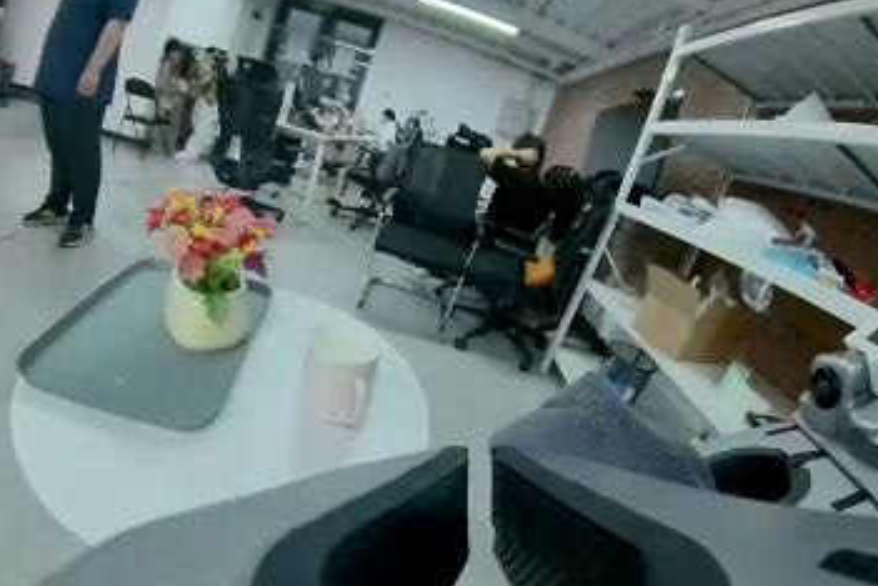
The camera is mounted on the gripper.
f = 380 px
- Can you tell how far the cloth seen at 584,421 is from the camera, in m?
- 0.134 m
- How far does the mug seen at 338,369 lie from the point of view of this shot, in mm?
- 356 mm
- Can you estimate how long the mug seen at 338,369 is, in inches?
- 4.1 in
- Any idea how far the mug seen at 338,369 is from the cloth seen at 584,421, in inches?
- 11.3 in
